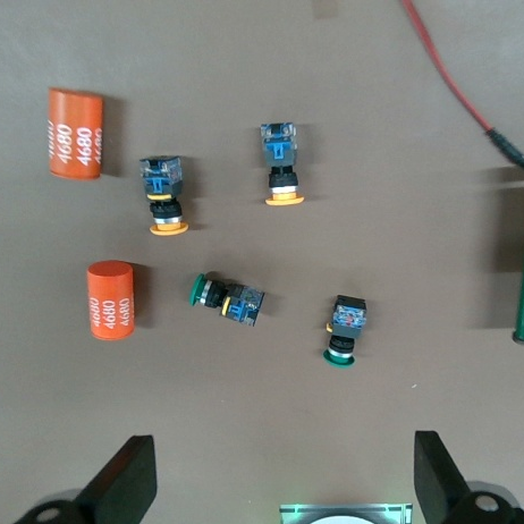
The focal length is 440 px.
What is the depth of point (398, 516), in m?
0.647
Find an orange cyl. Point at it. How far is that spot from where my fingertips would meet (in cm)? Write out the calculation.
Where the fingertips would meet: pixel (287, 443), depth ~ 16.4 cm
Orange cyl: pixel (76, 110), depth ~ 40.6 cm
Forward = object depth - fingertip depth = 40.6 - 16.4 = 24.2 cm
Right of the fingertips ~ -21.2 cm
Down from the fingertips ~ -21.8 cm
Straight-line distance = sqrt(forward**2 + right**2 + down**2) = sqrt(24.2**2 + (-21.2)**2 + (-21.8)**2) = 38.9 cm
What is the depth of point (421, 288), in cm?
50.6
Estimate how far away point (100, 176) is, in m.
0.469
